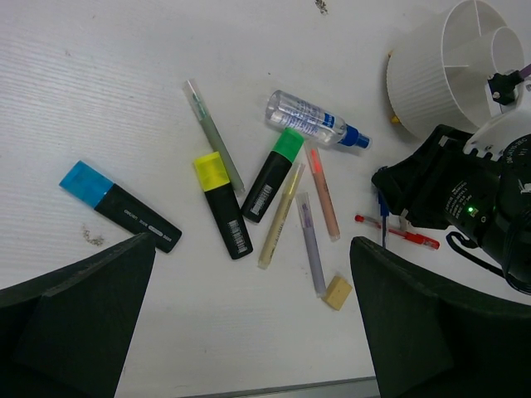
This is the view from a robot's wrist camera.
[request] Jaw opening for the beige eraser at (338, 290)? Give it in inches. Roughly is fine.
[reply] 1 inch
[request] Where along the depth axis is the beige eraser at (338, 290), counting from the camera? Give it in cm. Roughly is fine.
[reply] 37 centimetres
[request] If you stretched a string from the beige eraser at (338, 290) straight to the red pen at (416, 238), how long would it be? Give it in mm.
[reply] 140 millimetres
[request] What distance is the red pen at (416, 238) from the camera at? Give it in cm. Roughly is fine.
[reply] 42 centimetres
